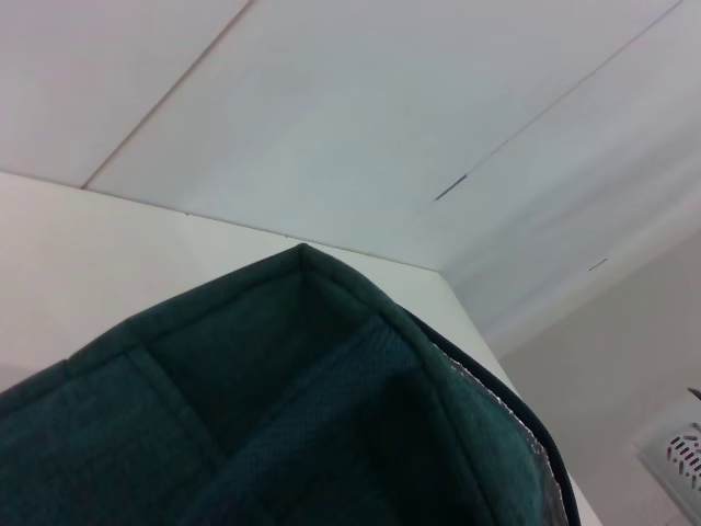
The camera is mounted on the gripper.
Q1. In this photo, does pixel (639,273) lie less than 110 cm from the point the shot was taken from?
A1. no

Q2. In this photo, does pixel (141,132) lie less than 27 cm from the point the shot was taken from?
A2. no

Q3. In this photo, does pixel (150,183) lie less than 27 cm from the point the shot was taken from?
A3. no

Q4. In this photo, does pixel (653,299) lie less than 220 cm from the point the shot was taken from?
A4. yes

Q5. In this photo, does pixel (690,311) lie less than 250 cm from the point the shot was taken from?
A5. yes

